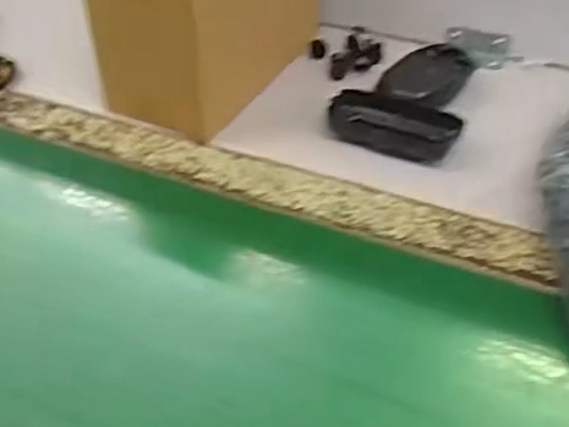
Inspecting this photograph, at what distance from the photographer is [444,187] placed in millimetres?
556

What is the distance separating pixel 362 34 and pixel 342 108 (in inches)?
6.36

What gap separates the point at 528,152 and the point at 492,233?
0.308 ft

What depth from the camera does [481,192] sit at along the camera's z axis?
21.72 inches

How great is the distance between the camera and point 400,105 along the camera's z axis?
60.9 centimetres

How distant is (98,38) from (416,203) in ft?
0.979

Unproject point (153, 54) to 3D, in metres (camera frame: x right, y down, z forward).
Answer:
(-0.106, -0.127, 0.555)

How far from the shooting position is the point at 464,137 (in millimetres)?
577

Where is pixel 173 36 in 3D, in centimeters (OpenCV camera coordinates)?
(-8.8, -13.9, 54.5)

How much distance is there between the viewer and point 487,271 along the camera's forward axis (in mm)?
483

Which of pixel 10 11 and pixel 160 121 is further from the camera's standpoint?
pixel 10 11

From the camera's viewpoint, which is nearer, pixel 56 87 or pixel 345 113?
pixel 345 113

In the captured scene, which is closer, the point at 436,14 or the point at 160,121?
the point at 160,121

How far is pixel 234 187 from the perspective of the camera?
0.557 metres

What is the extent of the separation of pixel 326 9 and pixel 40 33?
1.091ft

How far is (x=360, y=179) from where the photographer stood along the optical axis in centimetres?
56.8

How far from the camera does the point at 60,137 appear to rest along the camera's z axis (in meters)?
0.617

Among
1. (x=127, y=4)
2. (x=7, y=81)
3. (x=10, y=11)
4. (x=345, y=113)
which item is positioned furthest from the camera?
(x=10, y=11)

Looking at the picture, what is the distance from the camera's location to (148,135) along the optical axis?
2.018 ft

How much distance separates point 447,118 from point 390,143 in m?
0.050

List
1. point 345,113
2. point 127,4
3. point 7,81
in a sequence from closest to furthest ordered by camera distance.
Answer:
point 127,4 < point 345,113 < point 7,81

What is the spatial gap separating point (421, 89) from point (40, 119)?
0.351 metres

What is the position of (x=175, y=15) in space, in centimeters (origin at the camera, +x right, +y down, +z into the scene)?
(-8.5, -15.2, 53.5)
